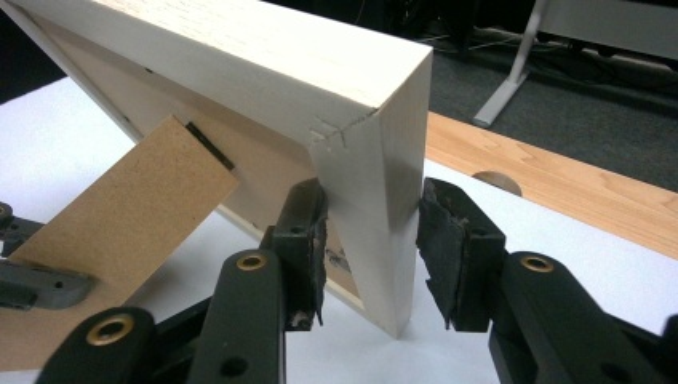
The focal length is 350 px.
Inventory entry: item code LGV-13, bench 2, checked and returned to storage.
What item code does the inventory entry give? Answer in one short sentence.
The item code is LGV-13.
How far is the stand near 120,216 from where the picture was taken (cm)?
17.5
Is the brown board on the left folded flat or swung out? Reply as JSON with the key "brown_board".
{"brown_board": "swung out"}
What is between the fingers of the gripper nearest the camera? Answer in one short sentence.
The side of a pale wooden frame is between the gripper's fingers.
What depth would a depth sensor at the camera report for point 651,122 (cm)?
132.9
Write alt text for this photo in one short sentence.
Black robot gripper fingers on either side of a light wooden frame seen from behind on a white surface.
